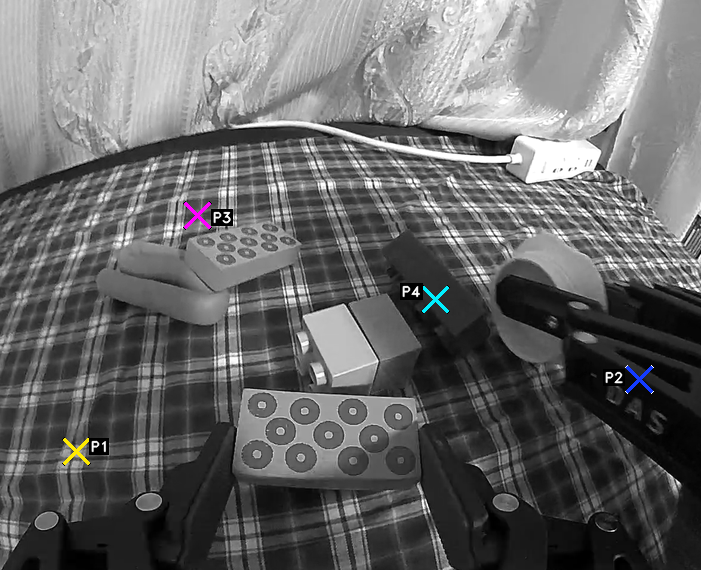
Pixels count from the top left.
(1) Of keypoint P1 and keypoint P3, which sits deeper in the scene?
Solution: keypoint P3
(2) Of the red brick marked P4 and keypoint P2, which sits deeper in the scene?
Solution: red brick marked P4
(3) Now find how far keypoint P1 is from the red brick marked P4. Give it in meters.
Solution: 0.179
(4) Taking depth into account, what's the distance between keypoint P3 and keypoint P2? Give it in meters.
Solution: 0.263
